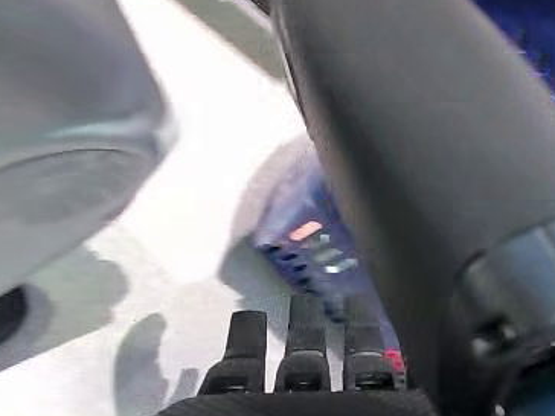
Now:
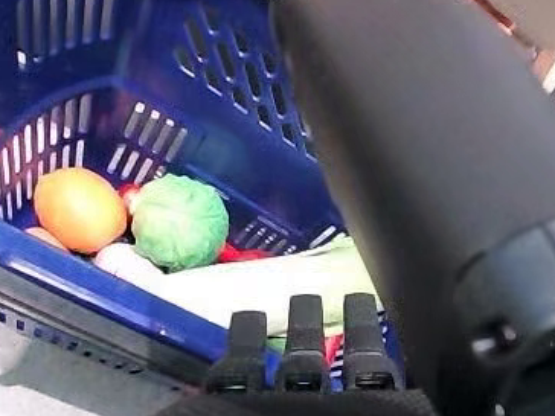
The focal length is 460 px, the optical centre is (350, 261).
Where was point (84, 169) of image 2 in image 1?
hidden
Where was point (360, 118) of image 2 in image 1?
on the gripper
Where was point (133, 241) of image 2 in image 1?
hidden
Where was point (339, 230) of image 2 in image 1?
hidden
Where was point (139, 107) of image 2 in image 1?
hidden
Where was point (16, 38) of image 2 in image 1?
hidden
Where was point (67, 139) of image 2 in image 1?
hidden
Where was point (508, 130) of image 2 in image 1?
on the gripper
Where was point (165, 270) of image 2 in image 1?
hidden
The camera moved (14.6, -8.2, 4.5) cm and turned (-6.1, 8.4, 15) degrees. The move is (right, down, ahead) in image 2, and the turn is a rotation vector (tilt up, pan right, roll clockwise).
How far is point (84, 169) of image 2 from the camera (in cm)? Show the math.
In image 1: hidden, so can't triangulate
Depth ≈ 44.8 cm
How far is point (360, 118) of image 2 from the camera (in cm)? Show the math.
In image 1: it moves with the camera, so can't triangulate
Depth ≈ 6.9 cm
